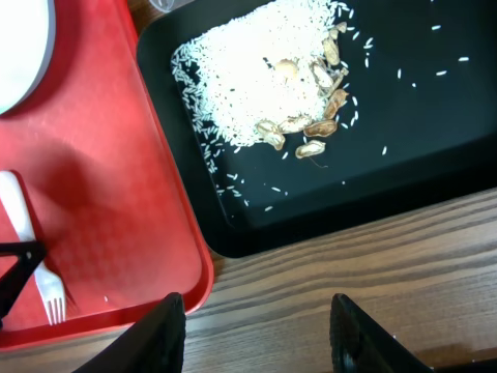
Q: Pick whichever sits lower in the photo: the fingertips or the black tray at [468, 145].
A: the fingertips
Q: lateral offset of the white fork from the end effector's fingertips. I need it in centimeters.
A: left: 24.0
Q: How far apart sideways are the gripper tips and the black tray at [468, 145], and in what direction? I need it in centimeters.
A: right: 16.1
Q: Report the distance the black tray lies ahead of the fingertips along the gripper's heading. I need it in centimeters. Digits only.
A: 17.5
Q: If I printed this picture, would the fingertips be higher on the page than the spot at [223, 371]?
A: yes
